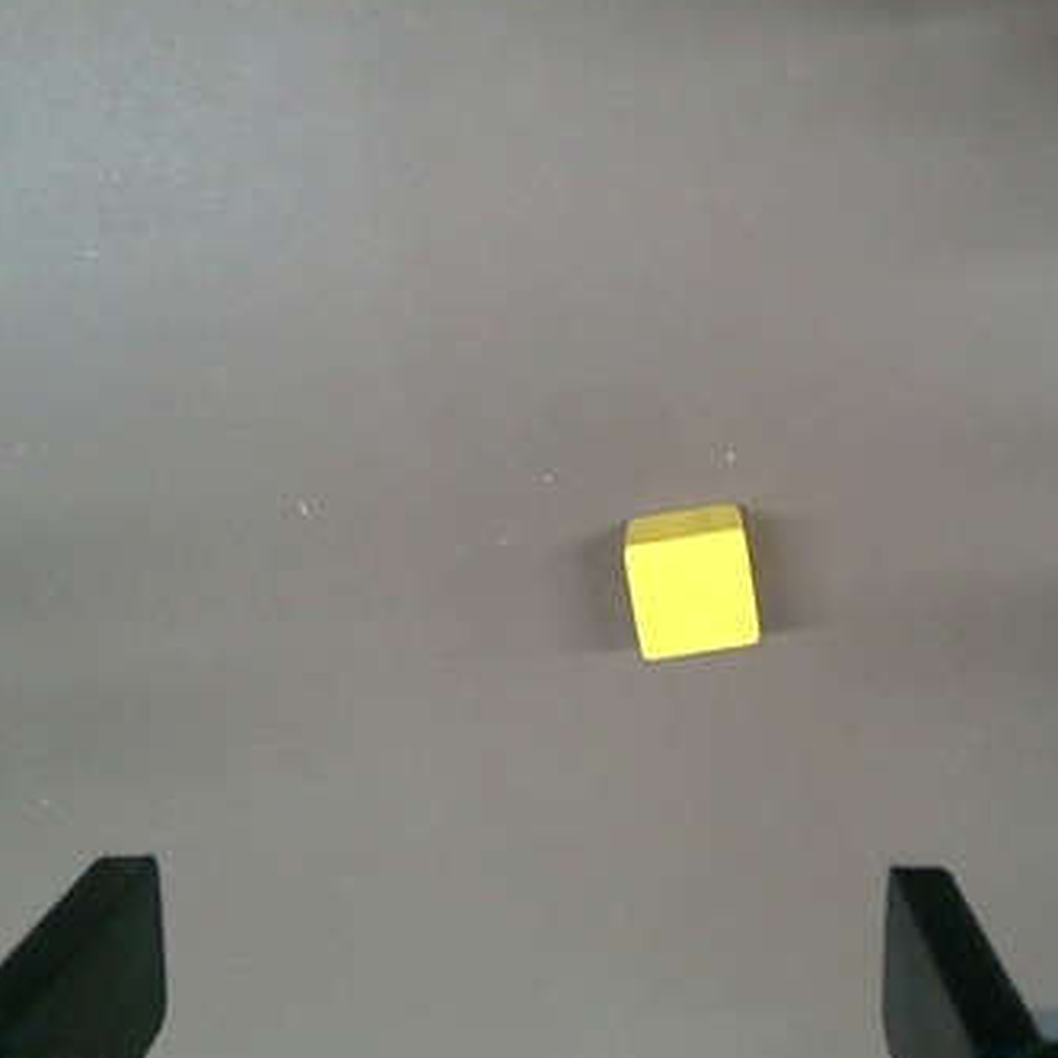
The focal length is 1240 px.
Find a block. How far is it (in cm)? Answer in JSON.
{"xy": [693, 584], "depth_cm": 49.6}
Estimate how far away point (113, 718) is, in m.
0.572
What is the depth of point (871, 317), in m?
0.523
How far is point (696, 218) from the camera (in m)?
0.519
